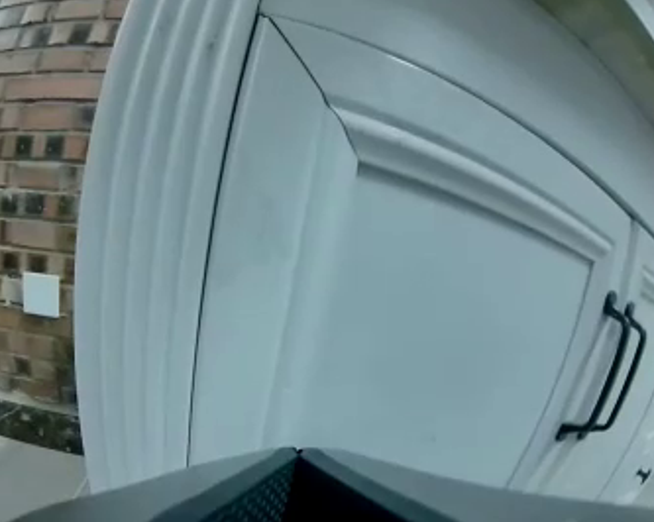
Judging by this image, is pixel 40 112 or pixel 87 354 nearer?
pixel 87 354

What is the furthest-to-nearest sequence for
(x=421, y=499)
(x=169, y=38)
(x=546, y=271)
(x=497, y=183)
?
(x=546, y=271), (x=497, y=183), (x=169, y=38), (x=421, y=499)

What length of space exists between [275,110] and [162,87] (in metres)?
0.041

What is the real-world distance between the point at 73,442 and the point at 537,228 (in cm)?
85.0

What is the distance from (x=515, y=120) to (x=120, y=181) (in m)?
0.173

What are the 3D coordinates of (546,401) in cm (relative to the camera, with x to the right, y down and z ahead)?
(16.2, 9.6, 17.8)

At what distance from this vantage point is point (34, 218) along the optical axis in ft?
1.381

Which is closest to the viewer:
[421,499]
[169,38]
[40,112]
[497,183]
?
[421,499]

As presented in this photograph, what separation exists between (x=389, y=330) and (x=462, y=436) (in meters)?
0.095

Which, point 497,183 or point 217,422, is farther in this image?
point 497,183

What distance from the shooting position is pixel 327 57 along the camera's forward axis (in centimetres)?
10.3

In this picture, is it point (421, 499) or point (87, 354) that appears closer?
point (421, 499)

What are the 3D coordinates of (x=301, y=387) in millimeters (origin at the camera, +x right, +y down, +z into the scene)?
(-10, 53, 116)

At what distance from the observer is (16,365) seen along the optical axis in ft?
1.369

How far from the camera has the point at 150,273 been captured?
0.093 m

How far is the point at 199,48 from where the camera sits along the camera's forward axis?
90 mm

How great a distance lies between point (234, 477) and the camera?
70 mm

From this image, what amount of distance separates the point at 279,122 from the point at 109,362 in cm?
10.9

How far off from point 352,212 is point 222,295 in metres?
0.058

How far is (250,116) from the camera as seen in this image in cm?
9.8

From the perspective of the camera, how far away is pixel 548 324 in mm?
165

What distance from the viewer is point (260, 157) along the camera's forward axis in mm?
100

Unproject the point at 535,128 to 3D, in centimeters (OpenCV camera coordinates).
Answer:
(10.7, -7.0, 13.6)
